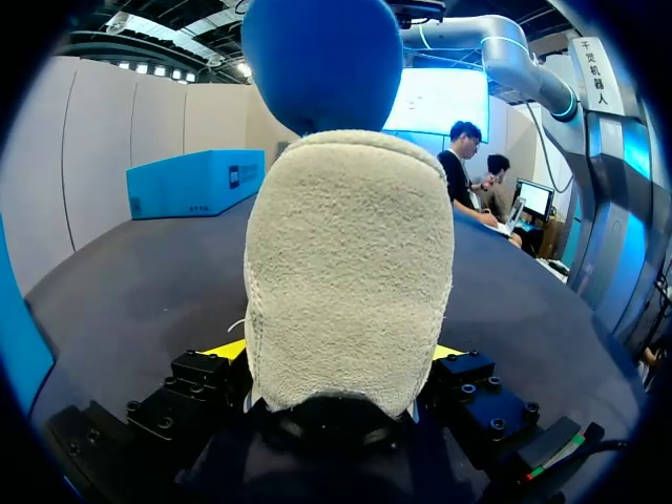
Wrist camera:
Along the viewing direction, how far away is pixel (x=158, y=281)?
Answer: ~0.6 feet
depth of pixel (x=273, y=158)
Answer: ~7.7 feet
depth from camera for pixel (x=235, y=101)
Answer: ~6.7 feet
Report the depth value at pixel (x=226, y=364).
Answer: ~0.2 feet
